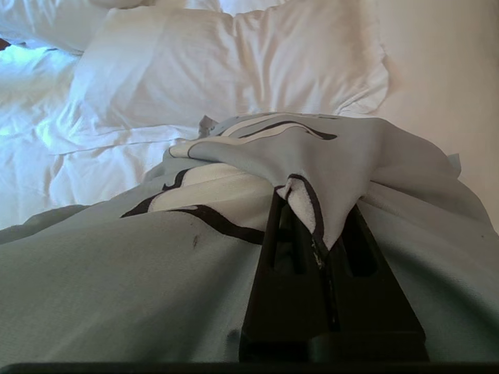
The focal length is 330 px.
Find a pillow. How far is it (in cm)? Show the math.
Pixel: (178, 65)
Opposite edges: (73, 80), (383, 52)
Size in the image = √((383 − 73)² + (80 − 52)²) = 311 px
True size ≈ 72.0 cm
Distance from the camera = focal length × true size ÷ size in the image = 330 × 72.0 ÷ 311 = 76.4 cm
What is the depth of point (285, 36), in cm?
72.8
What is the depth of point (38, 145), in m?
0.799
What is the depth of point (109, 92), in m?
0.758
